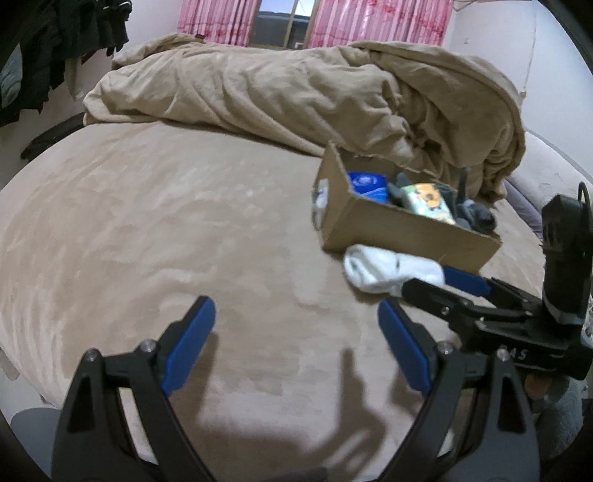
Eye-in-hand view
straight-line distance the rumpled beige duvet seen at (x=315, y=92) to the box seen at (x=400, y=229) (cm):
31
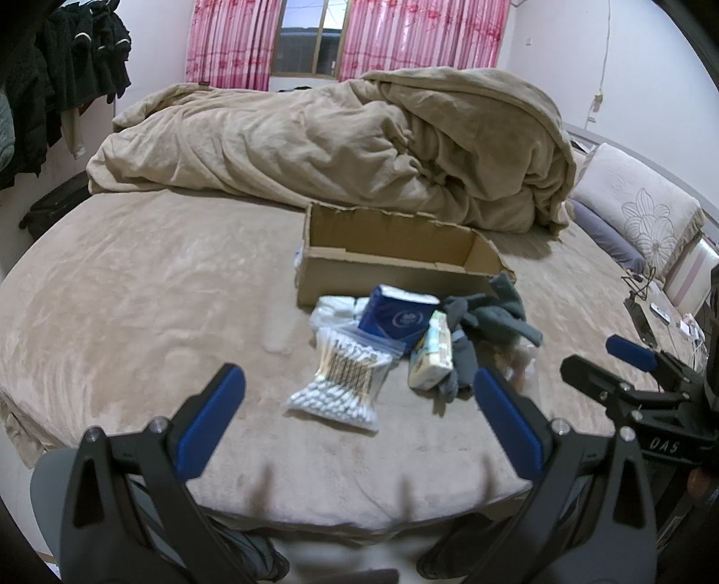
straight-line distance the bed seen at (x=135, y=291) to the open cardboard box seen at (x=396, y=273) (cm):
30
